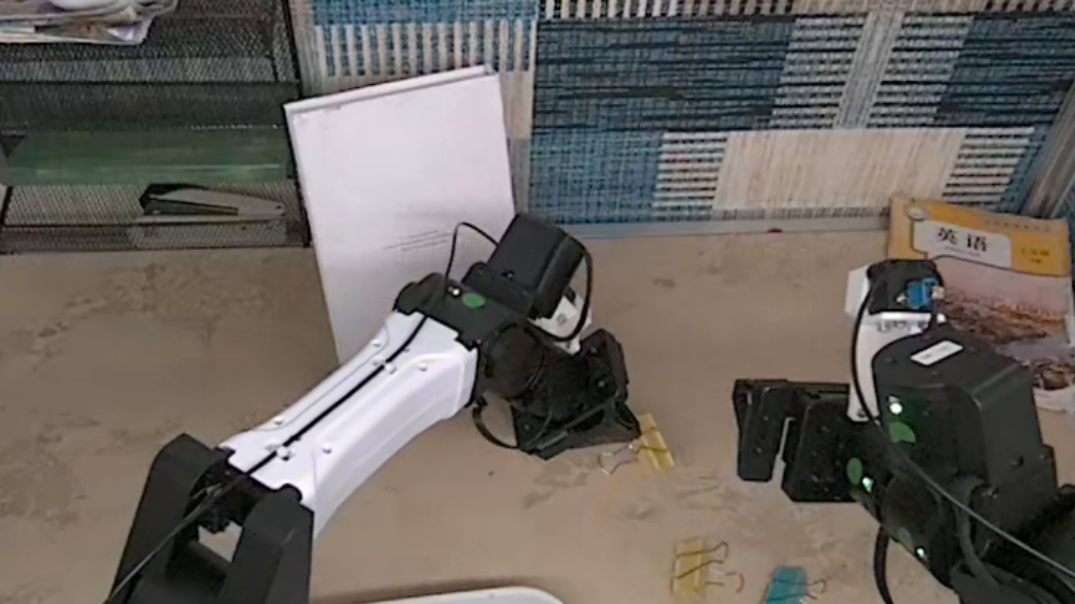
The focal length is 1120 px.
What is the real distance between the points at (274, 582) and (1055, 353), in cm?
87.7
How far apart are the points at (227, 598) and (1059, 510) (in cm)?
41.6
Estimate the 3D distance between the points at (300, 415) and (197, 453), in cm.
6.3
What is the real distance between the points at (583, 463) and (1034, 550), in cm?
57.6
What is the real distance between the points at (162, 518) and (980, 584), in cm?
40.3
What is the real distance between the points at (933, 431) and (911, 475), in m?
0.030
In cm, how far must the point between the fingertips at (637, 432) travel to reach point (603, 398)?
10.4
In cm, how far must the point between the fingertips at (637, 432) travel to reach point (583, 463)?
12.8
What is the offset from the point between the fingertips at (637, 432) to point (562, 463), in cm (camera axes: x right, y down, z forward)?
-5.1, 3.9, 11.7
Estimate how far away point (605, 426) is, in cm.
85.3
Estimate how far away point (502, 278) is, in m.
0.784
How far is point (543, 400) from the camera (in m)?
0.827
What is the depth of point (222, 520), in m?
0.615
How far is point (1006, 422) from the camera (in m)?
0.516
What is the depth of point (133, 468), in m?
1.045
